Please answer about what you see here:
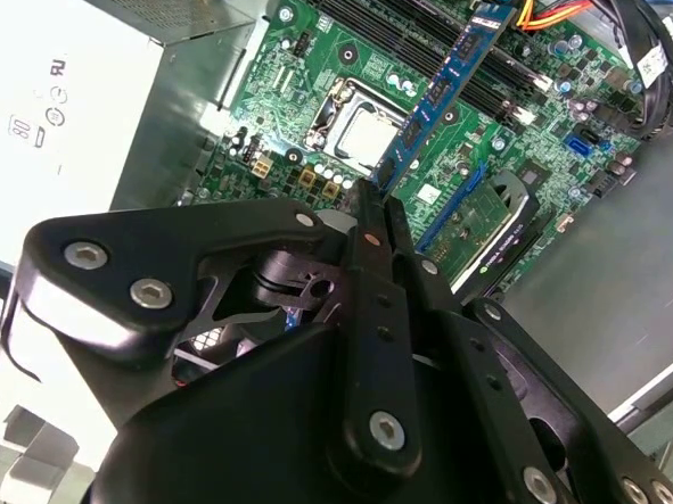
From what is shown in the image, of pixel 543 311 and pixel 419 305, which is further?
pixel 543 311

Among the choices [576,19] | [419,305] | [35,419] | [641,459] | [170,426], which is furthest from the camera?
[35,419]

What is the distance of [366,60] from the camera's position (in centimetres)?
27.4

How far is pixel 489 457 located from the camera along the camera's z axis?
71mm

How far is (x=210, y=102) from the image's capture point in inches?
10.62

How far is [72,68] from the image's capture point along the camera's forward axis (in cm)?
14.7

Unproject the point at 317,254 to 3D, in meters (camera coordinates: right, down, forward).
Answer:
(-0.005, 0.001, 0.117)

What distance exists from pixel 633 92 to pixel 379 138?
15.6 centimetres

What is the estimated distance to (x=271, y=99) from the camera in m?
0.288

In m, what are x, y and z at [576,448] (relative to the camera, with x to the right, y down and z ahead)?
(0.050, 0.041, 0.093)

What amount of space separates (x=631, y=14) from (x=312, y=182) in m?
0.197

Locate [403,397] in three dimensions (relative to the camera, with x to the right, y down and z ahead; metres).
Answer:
(0.011, 0.024, 0.073)

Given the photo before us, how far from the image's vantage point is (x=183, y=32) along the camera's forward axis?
0.168m

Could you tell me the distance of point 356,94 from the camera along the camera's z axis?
280 millimetres

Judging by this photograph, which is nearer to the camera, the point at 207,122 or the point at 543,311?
the point at 207,122

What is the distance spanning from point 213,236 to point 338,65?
0.708 ft

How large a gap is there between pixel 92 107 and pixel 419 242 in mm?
233

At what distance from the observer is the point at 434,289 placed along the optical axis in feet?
0.396

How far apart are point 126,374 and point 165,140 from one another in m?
0.160

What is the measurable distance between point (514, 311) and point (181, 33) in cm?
28.8

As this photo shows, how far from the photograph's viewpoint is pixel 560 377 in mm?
108

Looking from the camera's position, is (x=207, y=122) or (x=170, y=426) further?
(x=207, y=122)

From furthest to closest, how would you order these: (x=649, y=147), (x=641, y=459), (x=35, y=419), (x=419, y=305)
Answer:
(x=35, y=419), (x=649, y=147), (x=419, y=305), (x=641, y=459)
